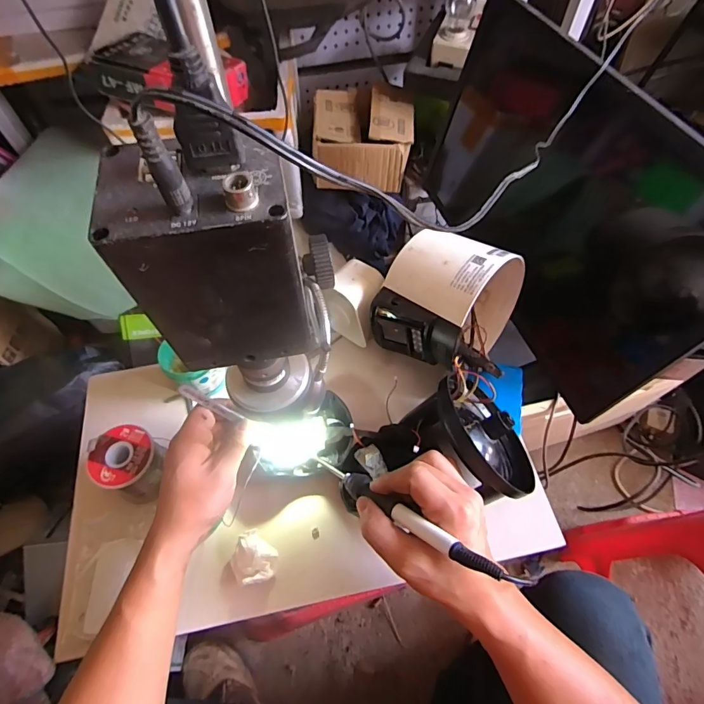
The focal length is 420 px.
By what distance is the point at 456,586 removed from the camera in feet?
1.03

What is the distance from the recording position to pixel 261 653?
77.3cm

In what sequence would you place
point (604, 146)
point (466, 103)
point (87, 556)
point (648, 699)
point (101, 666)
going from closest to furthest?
1. point (101, 666)
2. point (648, 699)
3. point (87, 556)
4. point (466, 103)
5. point (604, 146)

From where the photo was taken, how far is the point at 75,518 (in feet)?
1.46

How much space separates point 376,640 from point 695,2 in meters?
1.81

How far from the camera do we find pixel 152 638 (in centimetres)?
33.5

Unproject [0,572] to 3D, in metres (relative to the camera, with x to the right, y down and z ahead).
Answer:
(-0.642, 0.402, 0.774)

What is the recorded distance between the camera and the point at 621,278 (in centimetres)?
59.1

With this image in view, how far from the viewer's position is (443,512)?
30.9cm

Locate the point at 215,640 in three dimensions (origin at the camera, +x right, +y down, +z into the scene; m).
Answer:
(-0.247, 0.522, 0.767)

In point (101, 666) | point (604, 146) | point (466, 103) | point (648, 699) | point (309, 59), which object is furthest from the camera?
point (604, 146)

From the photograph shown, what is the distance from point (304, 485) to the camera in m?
0.46

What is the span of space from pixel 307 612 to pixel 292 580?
12.70 inches

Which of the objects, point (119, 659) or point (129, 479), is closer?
point (119, 659)

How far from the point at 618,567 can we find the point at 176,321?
95.9cm

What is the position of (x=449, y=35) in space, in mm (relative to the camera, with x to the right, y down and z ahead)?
(194, -630, 845)

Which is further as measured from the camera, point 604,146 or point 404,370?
point 604,146

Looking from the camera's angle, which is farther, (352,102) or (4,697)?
(352,102)

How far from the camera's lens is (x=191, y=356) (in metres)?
0.20

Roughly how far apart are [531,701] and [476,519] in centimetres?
14.6

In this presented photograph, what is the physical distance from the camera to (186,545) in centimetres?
35.4

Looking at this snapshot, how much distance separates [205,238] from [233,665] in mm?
843

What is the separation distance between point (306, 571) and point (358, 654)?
468 mm
